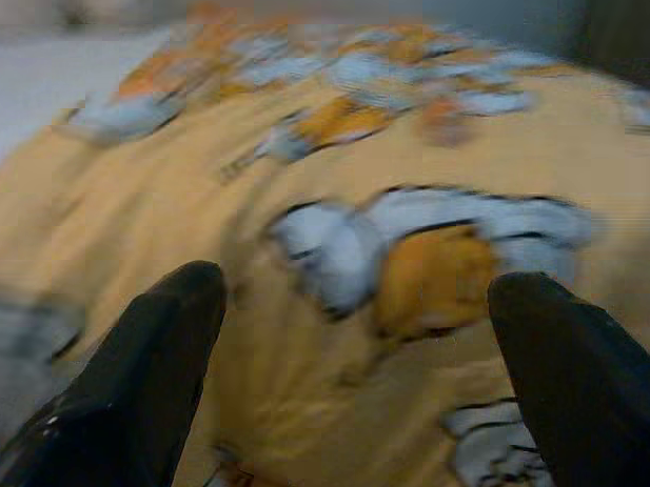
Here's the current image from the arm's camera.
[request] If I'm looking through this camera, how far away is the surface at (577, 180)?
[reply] About 0.402 meters from the camera.
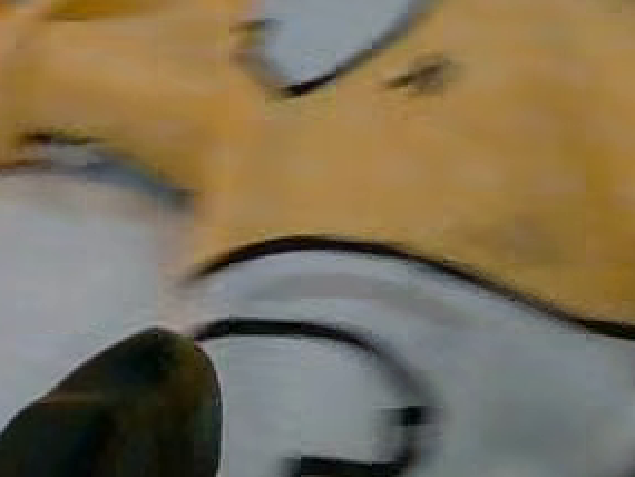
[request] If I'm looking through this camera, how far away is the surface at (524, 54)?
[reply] About 0.332 meters from the camera.
